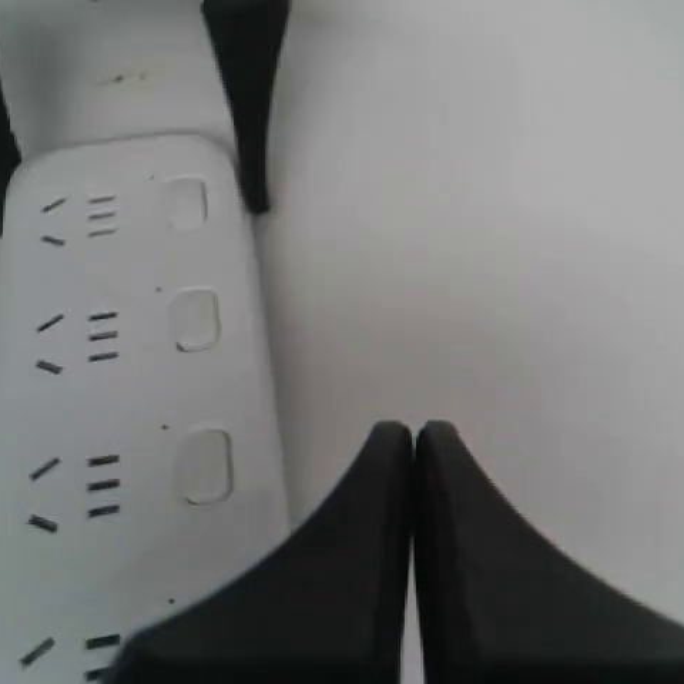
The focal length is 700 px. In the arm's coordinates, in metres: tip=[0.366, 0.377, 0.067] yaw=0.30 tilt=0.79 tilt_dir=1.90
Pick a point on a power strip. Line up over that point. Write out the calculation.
Power strip: at (137, 478)
Spot straight below the gripper: (409, 558)
Error right in the picture ≈ -0.067 m
Error up in the picture ≈ 0.016 m
Picture right, in the arm's axes = (cos(yaw), sin(yaw)) = (cos(0.30), sin(0.30)) = (0.955, 0.296)
Picture up, in the arm's axes = (-sin(yaw), cos(yaw)) = (-0.296, 0.955)
Move = error right × picture right + error up × picture up = -0.067 × (0.955, 0.296) + 0.016 × (-0.296, 0.955) = (-0.069, -0.005) m
New position = tip + move = (0.366, 0.377) + (-0.069, -0.005) = (0.297, 0.372) m
Distance to move = √((-0.069)² + (-0.005)²) = 0.069 m
Already lined up (within 0.02 m)? 0.069 ≥ 0.02, so no
